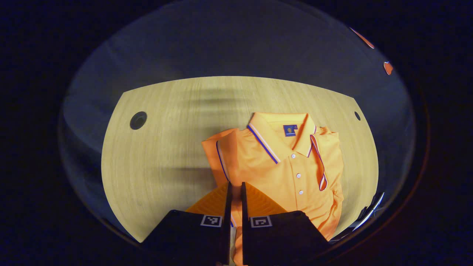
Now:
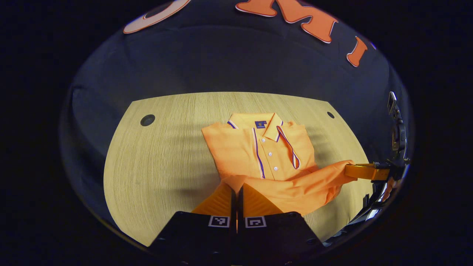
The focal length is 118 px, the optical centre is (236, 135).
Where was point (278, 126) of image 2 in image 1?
[311, 135]
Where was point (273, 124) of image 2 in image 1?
[306, 132]
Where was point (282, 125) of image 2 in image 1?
[315, 133]
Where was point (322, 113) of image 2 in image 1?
[351, 114]
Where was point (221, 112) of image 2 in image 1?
[238, 108]
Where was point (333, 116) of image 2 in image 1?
[359, 118]
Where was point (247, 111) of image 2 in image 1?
[272, 108]
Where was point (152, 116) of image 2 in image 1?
[143, 115]
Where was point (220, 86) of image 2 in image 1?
[235, 69]
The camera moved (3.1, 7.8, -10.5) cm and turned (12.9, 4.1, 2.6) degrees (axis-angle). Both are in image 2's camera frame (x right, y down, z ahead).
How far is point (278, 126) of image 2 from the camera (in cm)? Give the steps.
Same point in image 1: (311, 135)
Lens distortion: too large to triangulate
Depth by eye ≈ 35.7 cm
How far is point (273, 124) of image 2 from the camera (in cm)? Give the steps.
Same point in image 1: (306, 132)
Lens distortion: too large to triangulate
Depth by eye ≈ 36.3 cm
